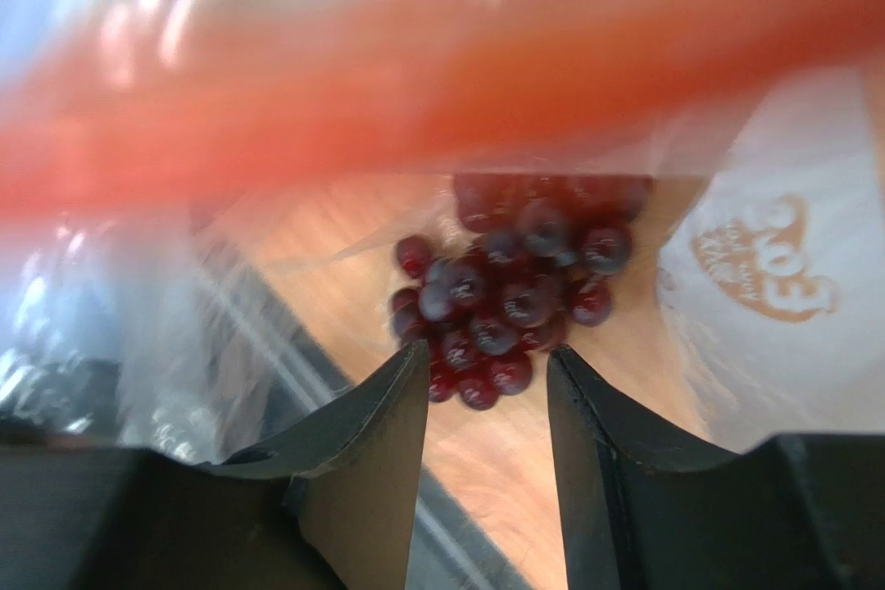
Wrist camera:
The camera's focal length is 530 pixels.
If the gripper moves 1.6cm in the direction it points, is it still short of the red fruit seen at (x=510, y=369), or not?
yes
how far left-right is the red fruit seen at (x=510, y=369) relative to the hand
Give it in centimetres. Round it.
1cm right
